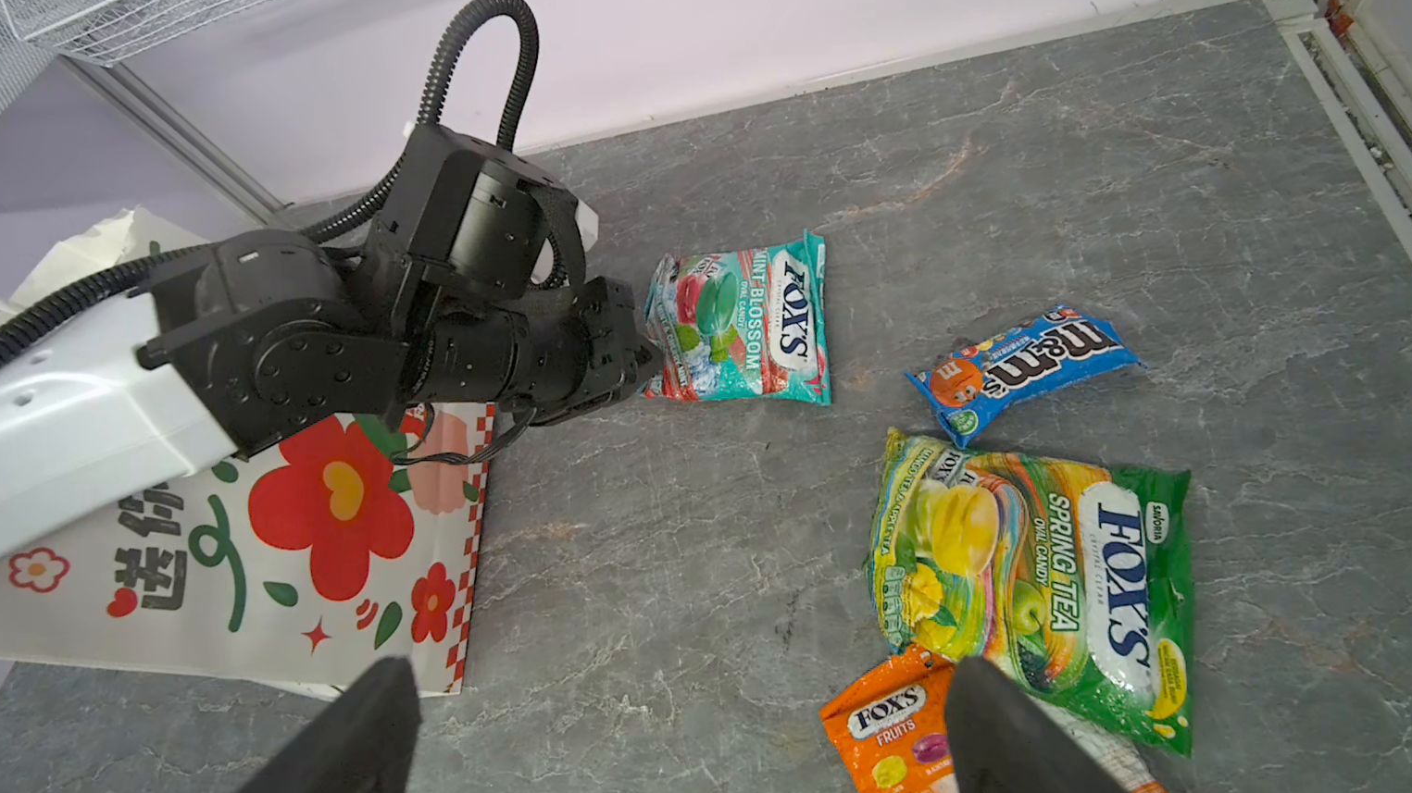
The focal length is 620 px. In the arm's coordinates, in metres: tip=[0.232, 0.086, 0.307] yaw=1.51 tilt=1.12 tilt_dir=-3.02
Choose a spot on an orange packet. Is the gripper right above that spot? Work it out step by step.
Orange packet: pixel (888, 714)
Spot straight below the gripper: (869, 773)
Offset right in the image ≈ 0.014 m
Offset up in the image ≈ 0.024 m
Image right, in the arm's axes = (cos(yaw), sin(yaw)) = (cos(1.51), sin(1.51)) = (0.061, 0.998)
Image up, in the arm's axes = (-sin(yaw), cos(yaw)) = (-0.998, 0.061)
Move = offset right × image right + offset up × image up = 0.014 × (0.061, 0.998) + 0.024 × (-0.998, 0.061) = (-0.023, 0.015) m
Target = tip + move = (0.232, 0.086) + (-0.023, 0.015) = (0.209, 0.101) m
Length of the move = √((-0.023)² + 0.015²) = 0.027 m
Lined up (within 0.02 m)? 0.027 ≥ 0.02, so no
